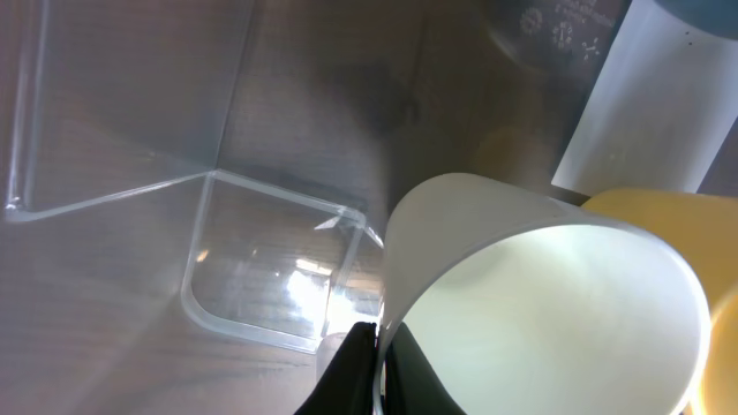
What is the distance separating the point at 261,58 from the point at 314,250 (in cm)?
8.5

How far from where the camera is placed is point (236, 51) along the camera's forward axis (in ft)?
0.482

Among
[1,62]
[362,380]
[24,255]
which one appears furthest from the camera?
[24,255]

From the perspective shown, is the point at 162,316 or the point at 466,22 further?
the point at 162,316

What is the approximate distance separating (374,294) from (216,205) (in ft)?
0.277

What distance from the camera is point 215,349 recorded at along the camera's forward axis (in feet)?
0.613

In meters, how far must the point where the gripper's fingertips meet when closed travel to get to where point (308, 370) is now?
0.116

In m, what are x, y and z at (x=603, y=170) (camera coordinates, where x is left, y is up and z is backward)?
(-0.107, 0.018, -0.172)

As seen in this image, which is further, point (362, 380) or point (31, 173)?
point (31, 173)

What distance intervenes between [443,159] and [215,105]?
99mm

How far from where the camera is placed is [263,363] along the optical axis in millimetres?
191

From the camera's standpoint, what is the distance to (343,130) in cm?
15.9

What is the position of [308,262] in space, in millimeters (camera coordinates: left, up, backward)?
(30, -25, -176)

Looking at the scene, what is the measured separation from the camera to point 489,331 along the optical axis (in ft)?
0.463

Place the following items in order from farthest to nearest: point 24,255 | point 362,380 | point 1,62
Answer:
1. point 24,255
2. point 1,62
3. point 362,380

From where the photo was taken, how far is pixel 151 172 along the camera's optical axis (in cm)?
15.8

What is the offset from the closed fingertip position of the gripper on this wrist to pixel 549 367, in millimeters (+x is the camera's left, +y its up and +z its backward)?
(-59, -18, -27)

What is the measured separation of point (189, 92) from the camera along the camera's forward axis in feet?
0.492

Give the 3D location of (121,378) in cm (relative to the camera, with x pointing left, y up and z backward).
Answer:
(12.7, -8.6, -18.8)

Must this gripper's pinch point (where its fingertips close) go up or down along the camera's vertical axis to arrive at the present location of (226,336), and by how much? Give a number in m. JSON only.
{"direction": "down", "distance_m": 0.030}

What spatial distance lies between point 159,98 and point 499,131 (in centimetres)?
14.3

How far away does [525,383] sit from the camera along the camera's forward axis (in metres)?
0.123

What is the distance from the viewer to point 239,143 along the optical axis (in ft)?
0.517

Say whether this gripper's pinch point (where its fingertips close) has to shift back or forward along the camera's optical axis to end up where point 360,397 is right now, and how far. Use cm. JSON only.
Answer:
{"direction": "back", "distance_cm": 3.3}

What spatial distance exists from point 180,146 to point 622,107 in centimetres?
19.2

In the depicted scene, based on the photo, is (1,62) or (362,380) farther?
(1,62)

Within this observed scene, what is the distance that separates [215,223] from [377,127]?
8.4cm
